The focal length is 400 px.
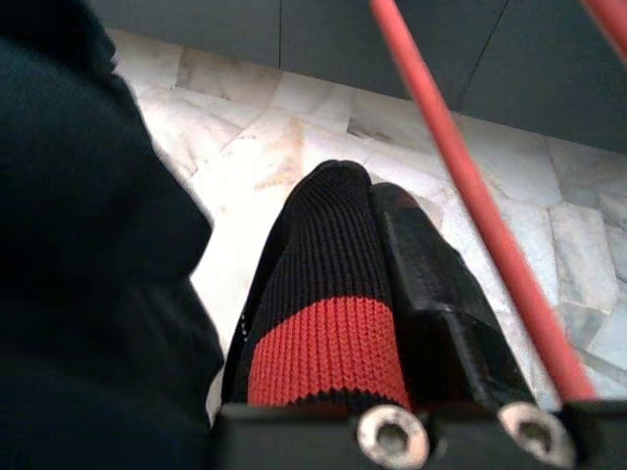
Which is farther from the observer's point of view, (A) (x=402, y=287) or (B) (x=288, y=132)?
(B) (x=288, y=132)

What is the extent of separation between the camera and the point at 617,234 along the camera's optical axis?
0.913 m

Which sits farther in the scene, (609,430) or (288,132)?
(288,132)

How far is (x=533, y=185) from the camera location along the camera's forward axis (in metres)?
0.988

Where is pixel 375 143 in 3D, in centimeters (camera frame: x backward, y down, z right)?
(-105.4, -23.4, 16.6)

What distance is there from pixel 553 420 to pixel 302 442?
34mm

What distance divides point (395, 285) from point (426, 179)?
0.970 metres

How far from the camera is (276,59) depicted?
785mm

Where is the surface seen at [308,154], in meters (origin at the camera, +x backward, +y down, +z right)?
(-1.021, -0.198, -0.014)

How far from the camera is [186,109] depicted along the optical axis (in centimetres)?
111.5

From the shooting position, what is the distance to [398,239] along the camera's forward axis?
0.066 m

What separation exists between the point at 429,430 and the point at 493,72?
0.748 meters

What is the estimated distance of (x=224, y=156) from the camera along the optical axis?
100.7 cm

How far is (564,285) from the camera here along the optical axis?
835mm

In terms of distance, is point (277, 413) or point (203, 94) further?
point (203, 94)

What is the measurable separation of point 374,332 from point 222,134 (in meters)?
1.062

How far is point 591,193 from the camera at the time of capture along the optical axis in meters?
0.982

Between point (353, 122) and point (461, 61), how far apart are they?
45.0 cm

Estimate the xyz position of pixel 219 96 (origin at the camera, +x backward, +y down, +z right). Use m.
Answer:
(-1.148, -0.392, -0.272)

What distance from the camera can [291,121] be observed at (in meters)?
1.092

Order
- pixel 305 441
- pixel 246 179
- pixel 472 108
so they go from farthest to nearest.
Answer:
pixel 246 179
pixel 472 108
pixel 305 441

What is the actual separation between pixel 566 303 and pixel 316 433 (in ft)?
3.061

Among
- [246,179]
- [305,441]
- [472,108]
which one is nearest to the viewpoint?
[305,441]
